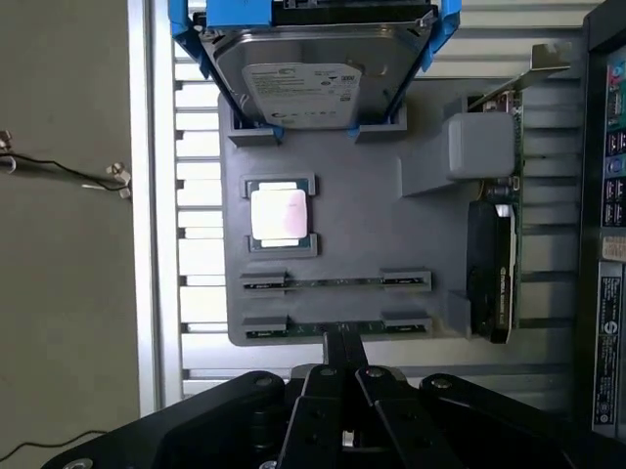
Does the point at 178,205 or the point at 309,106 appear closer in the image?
the point at 309,106

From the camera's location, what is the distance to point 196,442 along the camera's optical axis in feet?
0.277

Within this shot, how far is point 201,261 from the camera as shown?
0.319 meters

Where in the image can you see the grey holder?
(391, 234)

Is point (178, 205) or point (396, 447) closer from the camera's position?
point (396, 447)

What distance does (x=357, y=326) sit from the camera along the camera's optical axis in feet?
0.989

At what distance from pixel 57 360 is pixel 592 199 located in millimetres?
1402

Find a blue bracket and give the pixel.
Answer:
[240, 13]

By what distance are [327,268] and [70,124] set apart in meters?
1.186

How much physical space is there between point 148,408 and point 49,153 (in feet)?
3.774

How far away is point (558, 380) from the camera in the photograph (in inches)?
12.73

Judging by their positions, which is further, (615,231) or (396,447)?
(615,231)

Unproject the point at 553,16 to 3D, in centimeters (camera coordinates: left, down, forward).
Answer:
(-19.7, -18.3, 31.2)

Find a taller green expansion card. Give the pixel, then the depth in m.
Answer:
[513, 224], 0.234 m

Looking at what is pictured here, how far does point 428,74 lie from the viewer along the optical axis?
0.312 meters

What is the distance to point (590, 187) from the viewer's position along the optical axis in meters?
0.297

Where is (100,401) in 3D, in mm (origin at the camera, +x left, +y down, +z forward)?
(655, 502, 1178)

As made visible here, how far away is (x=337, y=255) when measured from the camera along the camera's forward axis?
31.1 centimetres

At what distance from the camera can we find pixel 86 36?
1.144 metres

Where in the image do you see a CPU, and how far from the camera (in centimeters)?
[279, 214], 29.5 centimeters

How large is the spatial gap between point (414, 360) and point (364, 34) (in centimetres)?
25.2
